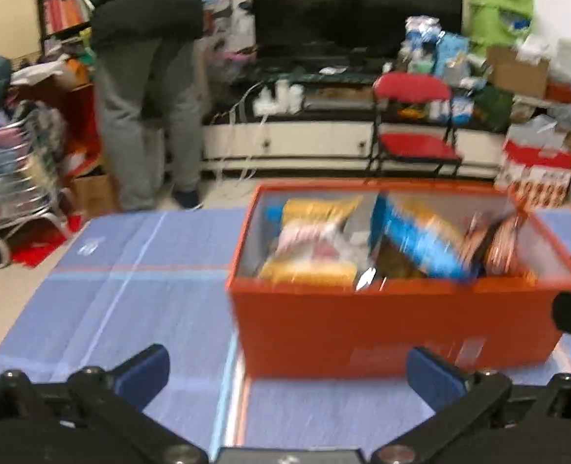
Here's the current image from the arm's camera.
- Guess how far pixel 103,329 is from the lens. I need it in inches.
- approx. 13 in
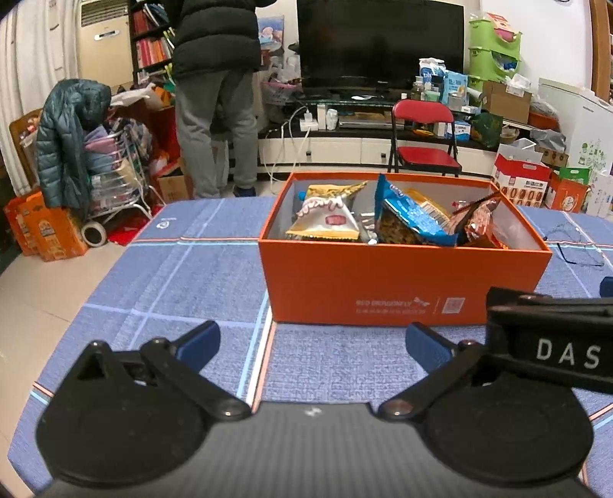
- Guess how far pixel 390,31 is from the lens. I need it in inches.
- approx. 49 in
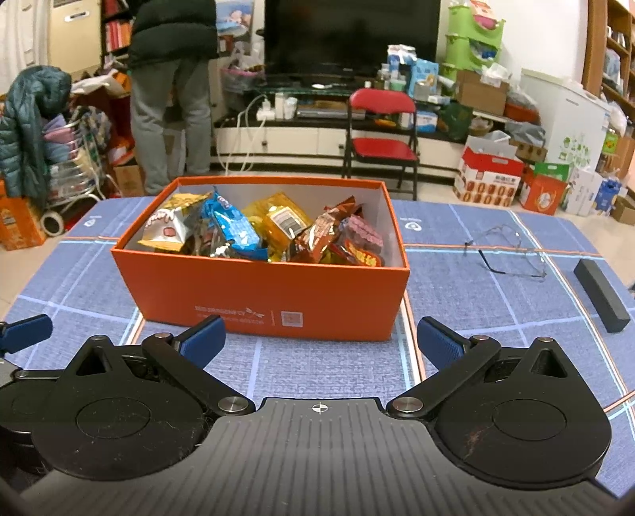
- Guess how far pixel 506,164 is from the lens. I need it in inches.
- approx. 50 in
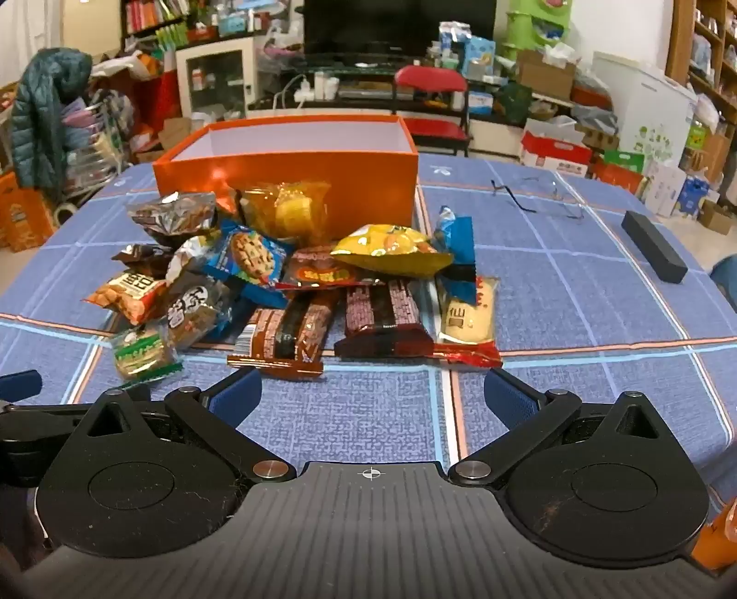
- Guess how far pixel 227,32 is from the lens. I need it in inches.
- approx. 49 in
